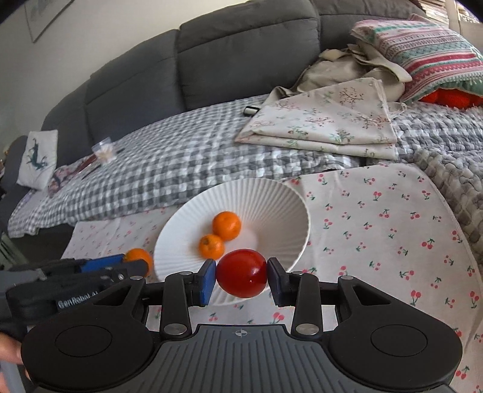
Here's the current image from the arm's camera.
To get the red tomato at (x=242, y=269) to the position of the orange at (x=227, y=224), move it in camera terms 2.0cm left, 1.3cm up and 18.2cm forward.
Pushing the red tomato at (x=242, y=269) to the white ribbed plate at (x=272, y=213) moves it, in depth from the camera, farther
